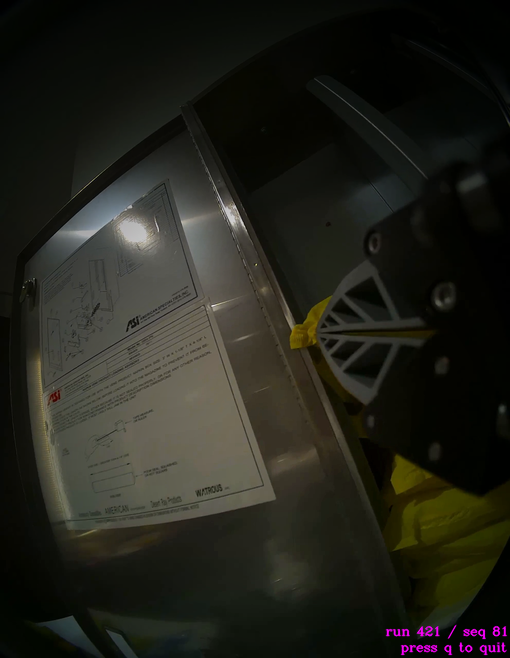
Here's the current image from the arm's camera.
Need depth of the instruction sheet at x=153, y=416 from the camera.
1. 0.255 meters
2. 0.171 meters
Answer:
2.
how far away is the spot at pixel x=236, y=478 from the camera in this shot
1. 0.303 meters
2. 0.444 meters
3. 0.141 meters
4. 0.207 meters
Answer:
3.
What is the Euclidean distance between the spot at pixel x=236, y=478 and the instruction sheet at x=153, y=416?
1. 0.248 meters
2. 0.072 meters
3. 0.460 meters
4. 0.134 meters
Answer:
2.
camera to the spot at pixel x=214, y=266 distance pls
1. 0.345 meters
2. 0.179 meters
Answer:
2.
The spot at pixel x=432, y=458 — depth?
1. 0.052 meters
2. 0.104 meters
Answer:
1.
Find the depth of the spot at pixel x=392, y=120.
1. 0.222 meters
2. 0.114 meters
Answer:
1.
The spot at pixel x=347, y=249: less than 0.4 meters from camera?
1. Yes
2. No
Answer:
1.
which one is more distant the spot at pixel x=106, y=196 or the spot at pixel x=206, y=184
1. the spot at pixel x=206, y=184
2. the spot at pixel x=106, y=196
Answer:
2.
